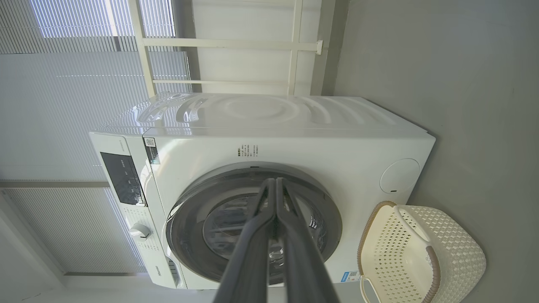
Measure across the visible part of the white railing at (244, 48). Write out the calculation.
True size ≈ 87.7 cm
Edges: (137, 48), (321, 48)
Size in the image = 321 - 137 = 184 px
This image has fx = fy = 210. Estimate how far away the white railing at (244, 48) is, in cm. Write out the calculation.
Depth = focal length × true size / size in the image = 210 × 87.7 / 184 = 100.1 cm
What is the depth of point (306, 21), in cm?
104.0
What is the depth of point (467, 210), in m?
0.409
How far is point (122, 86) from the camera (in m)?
1.019
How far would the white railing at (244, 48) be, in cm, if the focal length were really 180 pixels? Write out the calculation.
Depth = focal length × true size / size in the image = 180 × 87.7 / 184 = 85.8 cm
